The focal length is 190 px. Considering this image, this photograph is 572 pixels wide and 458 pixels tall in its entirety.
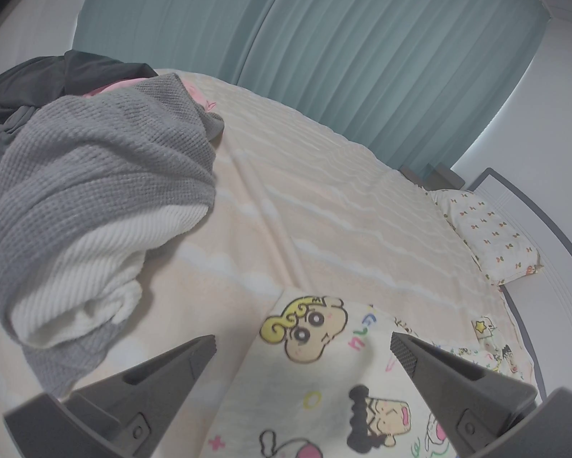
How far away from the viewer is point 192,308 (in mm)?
102

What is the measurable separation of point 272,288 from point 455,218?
1.050 m

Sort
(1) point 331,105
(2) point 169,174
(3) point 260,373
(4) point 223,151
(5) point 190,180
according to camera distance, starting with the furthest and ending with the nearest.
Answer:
1. (1) point 331,105
2. (4) point 223,151
3. (5) point 190,180
4. (2) point 169,174
5. (3) point 260,373

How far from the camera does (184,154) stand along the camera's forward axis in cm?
12.1

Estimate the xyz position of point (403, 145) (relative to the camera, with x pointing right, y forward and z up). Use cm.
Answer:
(85.6, 117.2, 64.1)

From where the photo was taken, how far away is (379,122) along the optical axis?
108.9 cm

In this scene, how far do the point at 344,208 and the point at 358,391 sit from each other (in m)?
0.241

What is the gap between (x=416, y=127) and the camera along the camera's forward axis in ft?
3.490

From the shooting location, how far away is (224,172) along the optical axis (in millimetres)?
212

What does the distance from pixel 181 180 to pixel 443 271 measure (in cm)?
44.1

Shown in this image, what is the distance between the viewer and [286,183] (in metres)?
0.259

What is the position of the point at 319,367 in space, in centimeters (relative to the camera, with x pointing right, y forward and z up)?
(1.8, 8.7, -7.8)

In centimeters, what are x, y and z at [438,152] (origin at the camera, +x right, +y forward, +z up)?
(119.2, 115.0, 64.7)

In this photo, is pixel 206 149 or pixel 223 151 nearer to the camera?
pixel 206 149

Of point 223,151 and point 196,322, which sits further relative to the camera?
point 223,151

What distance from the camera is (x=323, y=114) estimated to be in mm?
1101

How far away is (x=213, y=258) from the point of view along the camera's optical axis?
0.132 metres

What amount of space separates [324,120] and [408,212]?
0.958 metres

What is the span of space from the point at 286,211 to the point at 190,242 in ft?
0.351

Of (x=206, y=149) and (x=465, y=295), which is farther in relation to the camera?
(x=465, y=295)

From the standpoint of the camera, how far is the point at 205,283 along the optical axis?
0.381 ft

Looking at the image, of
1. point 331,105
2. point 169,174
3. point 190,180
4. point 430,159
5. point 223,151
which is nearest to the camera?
point 169,174

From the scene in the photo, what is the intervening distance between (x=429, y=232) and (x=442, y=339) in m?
0.357
